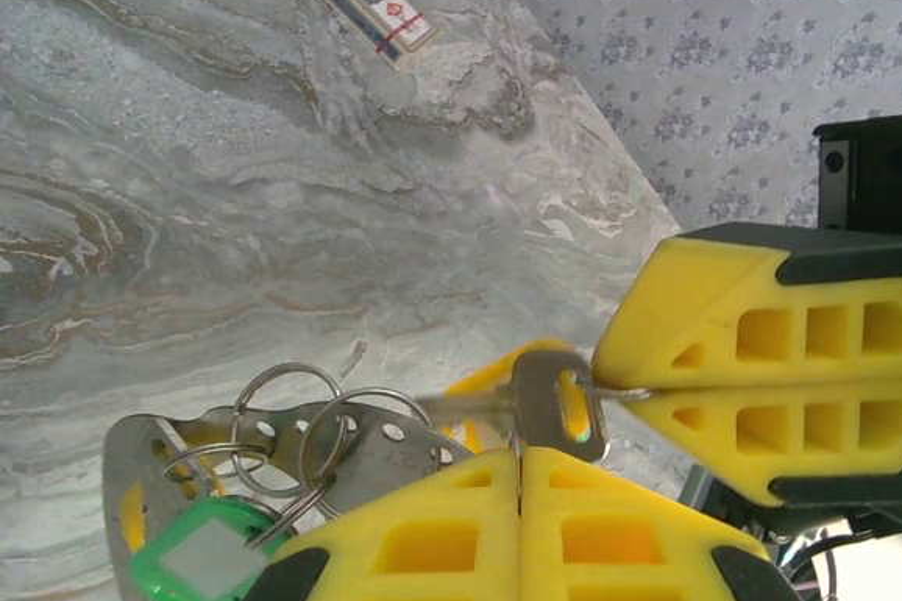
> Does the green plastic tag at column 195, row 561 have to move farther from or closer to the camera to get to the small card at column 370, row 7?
Farther
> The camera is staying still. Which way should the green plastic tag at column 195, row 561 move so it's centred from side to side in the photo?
Right
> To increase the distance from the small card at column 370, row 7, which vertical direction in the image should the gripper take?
Down
